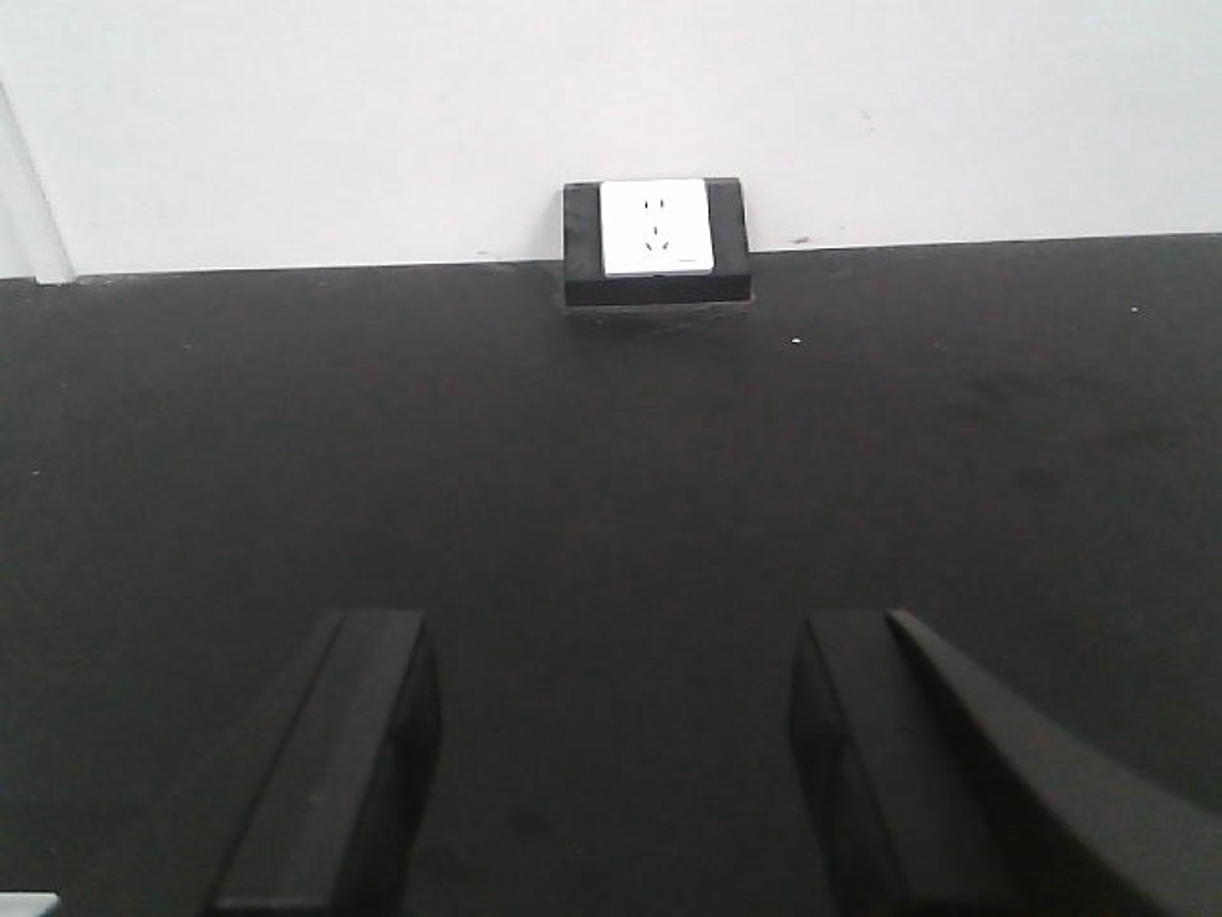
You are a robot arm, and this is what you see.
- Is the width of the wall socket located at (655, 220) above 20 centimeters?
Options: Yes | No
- No
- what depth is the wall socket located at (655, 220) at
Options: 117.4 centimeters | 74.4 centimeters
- 74.4 centimeters
